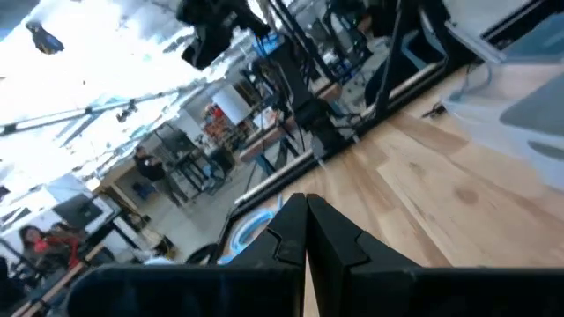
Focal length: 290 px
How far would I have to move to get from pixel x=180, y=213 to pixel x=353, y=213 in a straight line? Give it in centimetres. Roughly 516.0 cm in a straight line.
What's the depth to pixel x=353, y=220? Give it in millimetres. Looks like 459 mm.
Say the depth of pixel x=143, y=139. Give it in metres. Its depth is about 5.081 m.
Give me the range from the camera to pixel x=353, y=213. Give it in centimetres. Roughly 47.6 cm from the viewpoint.
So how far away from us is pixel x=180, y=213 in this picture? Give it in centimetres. Roughly 515.6 cm.
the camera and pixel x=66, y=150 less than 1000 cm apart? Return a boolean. true
